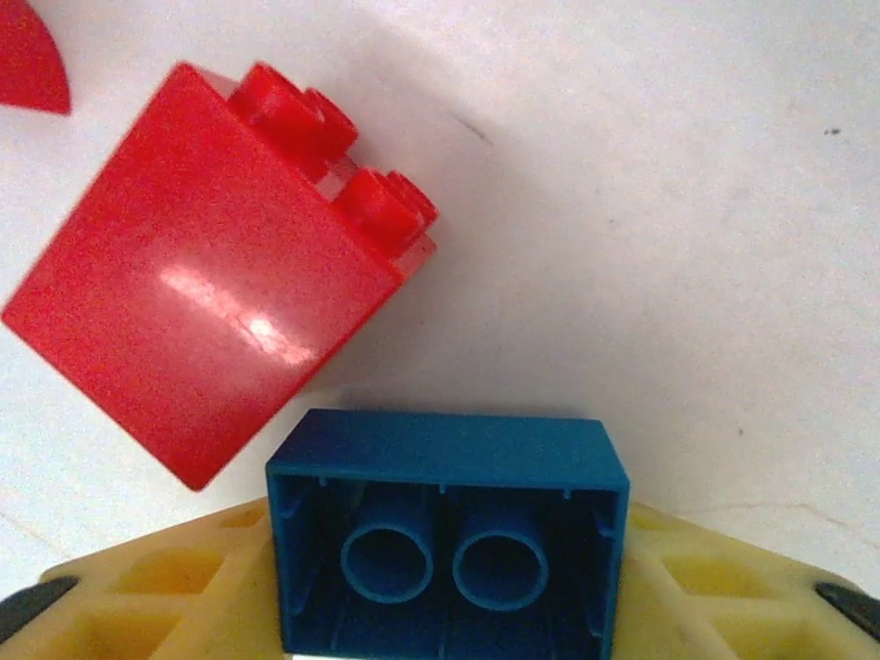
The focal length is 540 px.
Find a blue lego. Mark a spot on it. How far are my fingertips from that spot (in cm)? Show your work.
Where the fingertips would meet: pixel (445, 523), depth ≈ 9.4 cm
Blue lego: pixel (426, 494), depth ≈ 8.2 cm
Ahead = object depth − fingertip depth = 8.2 − 9.4 = -1.2 cm
Right of the fingertips ≈ -0.3 cm
Down from the fingertips ≈ -0.9 cm
Straight-line distance = √(ahead² + right² + down²) = √((-1.2)² + (-0.3)² + (-0.9)²) = 1.5 cm
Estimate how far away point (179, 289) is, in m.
0.059
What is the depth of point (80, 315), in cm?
6.1
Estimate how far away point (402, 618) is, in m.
0.083
